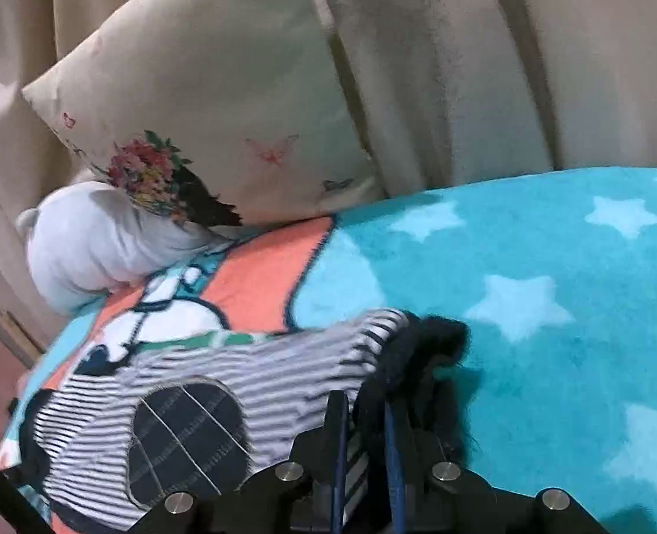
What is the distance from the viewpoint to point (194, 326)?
1.008ft

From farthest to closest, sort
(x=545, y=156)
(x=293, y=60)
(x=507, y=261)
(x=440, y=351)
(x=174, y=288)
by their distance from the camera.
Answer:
(x=174, y=288) > (x=545, y=156) > (x=293, y=60) > (x=507, y=261) > (x=440, y=351)

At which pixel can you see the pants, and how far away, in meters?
(204,425), 0.176 meters

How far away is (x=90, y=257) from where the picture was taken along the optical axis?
421mm

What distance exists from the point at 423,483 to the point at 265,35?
26.3cm

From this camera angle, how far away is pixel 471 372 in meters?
0.160

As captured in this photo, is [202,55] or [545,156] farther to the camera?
[545,156]

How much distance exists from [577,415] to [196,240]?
0.410m

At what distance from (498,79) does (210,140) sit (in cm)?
23.6

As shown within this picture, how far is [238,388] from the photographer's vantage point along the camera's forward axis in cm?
18.1

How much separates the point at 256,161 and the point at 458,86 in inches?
7.05

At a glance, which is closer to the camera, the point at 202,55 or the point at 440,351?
the point at 440,351

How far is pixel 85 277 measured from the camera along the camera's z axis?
45.1 centimetres

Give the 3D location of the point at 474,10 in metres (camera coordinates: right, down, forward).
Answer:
(0.100, -0.194, 0.199)

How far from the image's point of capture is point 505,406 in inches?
5.42

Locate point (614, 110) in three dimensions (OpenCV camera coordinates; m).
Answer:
(0.238, -0.145, 0.213)

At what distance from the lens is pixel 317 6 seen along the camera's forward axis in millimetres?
229

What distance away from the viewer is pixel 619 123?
218 millimetres
